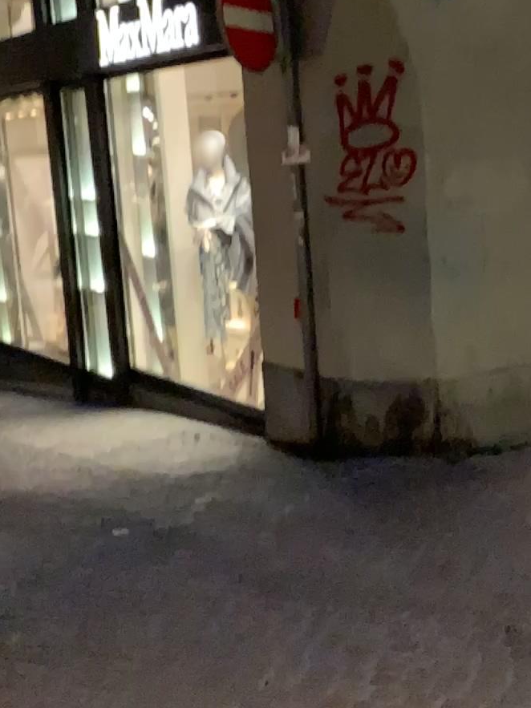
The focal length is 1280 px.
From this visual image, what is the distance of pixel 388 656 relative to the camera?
4.01 meters

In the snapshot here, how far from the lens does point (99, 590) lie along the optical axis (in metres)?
4.74

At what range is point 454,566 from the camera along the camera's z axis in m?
4.89

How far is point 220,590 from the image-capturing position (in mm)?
4702
